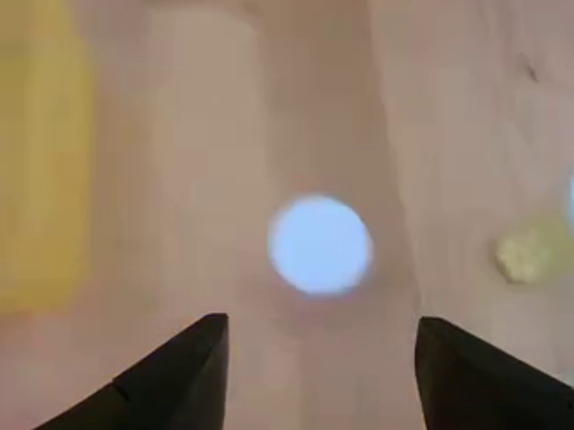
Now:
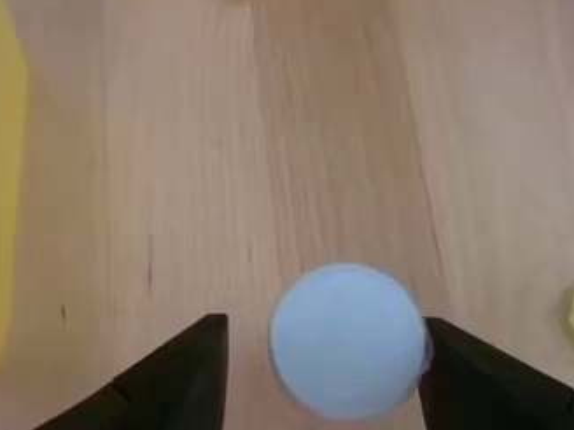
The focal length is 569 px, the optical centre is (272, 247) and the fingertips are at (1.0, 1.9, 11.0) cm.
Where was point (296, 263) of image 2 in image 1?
[291, 207]
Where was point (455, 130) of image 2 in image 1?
[415, 114]
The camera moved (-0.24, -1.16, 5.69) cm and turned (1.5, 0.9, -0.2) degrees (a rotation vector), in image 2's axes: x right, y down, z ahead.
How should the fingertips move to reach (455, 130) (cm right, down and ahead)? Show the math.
Match in image 1: (415, 114)
Lens distortion: small
With the camera's turn undone = (415, 114) rotated by (-1.5, -0.9, 0.2) degrees = (405, 131)
Disparity in x = 405 - 455 = -50 px
Pixels from centre = 405 - 272 = 133 px
Depth = (focal length * move right - pixels from centre * move ahead) / disparity = (569 * (-0.24) - 133 * 5.69) / (-50) = (-136.56 - 756.77) / (-50) = -893.33 / (-50) = 17.9 cm
Right of the camera = (x - centre x) * depth / focal length = (455 - 272) * 17.9 / 569 = 5.8 cm
Down from the camera = (y - centre y) * depth / focal length = (130 - 247) * 17.9 / 569 = -3.7 cm
Offset = (right, down, depth) - fingertips = (5.8, -3.7, 17.9) - (1.0, 1.9, 11.0) = (4.8, -5.6, 6.9) cm
Between the fingers? no
